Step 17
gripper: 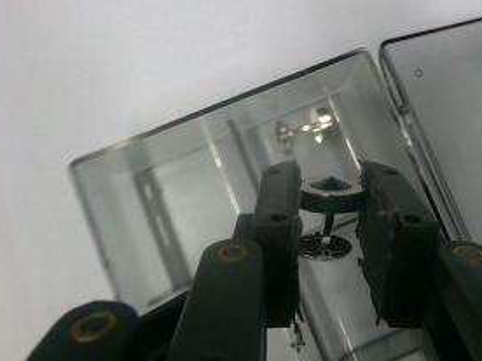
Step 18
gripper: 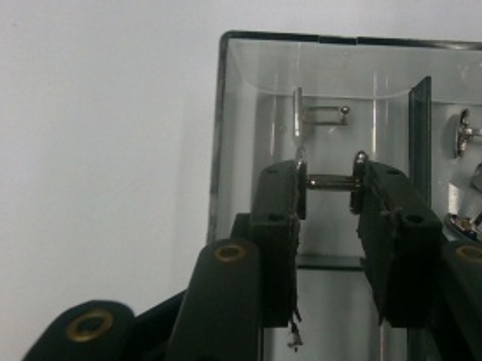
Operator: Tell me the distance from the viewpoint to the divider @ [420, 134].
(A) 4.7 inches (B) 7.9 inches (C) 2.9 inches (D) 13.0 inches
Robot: A
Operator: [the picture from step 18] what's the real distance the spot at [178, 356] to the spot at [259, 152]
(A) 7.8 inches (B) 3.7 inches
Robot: B
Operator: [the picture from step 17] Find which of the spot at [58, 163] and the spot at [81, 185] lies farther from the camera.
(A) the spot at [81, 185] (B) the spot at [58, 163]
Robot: B
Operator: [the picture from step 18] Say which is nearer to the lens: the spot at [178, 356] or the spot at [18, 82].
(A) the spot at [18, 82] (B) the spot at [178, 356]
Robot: B
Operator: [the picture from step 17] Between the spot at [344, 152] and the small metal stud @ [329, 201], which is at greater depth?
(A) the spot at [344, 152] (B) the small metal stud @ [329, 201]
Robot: A
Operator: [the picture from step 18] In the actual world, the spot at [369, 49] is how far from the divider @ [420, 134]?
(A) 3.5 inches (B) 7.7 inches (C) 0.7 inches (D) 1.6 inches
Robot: D
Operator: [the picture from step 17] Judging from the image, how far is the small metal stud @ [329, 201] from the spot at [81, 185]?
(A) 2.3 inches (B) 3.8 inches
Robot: B
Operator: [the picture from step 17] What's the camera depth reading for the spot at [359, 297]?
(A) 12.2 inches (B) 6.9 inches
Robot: B
